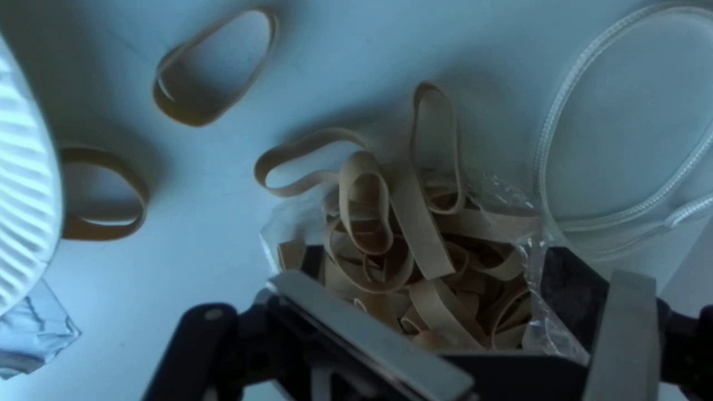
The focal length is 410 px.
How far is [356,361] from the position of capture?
83 mm

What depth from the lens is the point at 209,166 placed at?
17.9 centimetres

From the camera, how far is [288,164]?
18.4 centimetres

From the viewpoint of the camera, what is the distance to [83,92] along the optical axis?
150 mm

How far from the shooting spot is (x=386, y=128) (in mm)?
185

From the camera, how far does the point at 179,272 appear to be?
0.212 metres

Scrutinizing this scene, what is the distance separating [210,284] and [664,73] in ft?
0.825

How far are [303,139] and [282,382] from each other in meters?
0.102

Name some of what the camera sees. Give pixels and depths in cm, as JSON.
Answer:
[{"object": "small shiny scrap", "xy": [38, 329], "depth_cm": 21.6}]

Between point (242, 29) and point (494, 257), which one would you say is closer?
point (242, 29)

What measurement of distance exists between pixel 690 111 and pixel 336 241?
0.196 m

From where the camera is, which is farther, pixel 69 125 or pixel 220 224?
pixel 220 224

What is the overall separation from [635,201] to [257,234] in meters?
0.220

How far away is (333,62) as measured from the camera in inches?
6.37

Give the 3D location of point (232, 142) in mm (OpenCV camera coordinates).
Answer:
(-53, -26, 173)

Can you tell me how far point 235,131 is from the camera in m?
0.171

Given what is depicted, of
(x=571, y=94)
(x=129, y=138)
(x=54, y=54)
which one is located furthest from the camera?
(x=571, y=94)

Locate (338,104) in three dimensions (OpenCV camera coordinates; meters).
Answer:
(-0.008, -0.042, 0.173)
